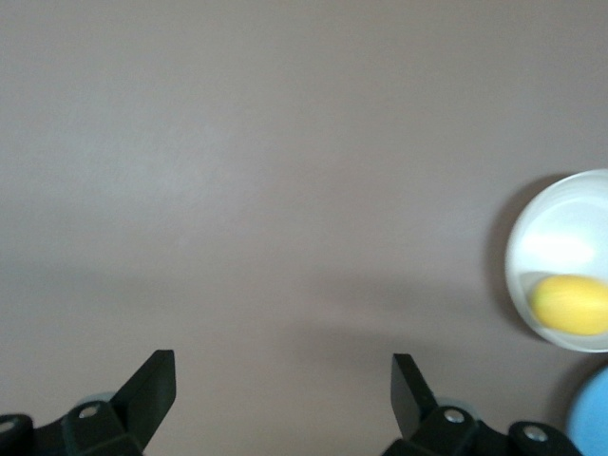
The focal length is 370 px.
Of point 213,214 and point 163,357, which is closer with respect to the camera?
point 163,357

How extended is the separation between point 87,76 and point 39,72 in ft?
0.167

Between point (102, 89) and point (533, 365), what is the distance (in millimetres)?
577

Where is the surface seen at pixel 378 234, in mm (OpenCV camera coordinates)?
(80, 2, 413)

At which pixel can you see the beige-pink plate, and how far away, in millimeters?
(560, 223), 416 millimeters

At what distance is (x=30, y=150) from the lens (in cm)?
39.6

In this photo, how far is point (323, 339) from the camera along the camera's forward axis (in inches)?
16.28

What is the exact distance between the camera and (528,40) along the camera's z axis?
414 millimetres

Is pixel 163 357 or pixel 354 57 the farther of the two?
pixel 354 57

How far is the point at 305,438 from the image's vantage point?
1.362 feet

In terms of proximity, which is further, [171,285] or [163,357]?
[171,285]

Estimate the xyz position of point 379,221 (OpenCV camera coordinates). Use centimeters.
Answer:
(8.1, -1.2, 41.3)

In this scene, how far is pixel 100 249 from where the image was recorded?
40.2 centimetres

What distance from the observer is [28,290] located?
1.312ft

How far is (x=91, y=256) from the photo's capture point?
40.2cm

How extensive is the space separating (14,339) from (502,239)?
55.5 centimetres

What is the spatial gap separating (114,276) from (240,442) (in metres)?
0.233

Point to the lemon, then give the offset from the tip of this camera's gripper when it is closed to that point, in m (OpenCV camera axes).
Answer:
(571, 304), offset (0.274, 0.010, 0.199)

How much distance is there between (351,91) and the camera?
0.408 metres
